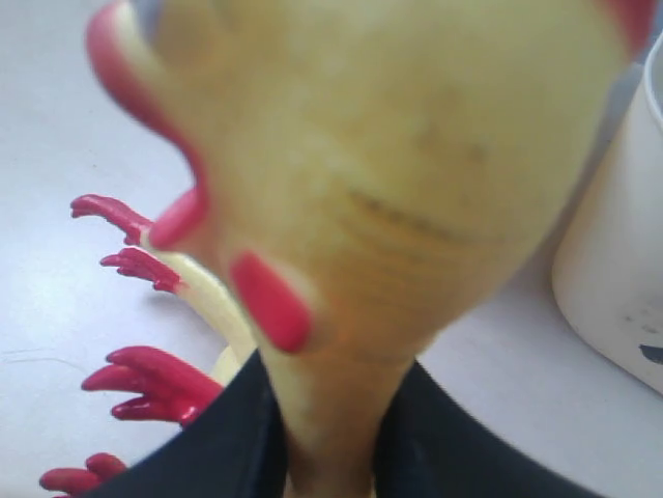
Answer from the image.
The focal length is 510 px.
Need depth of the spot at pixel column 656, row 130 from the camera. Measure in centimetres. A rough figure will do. 17 centimetres from the camera.
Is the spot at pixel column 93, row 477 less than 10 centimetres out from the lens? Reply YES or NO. YES
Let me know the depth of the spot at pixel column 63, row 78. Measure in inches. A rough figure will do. I'd estimate 17 inches.
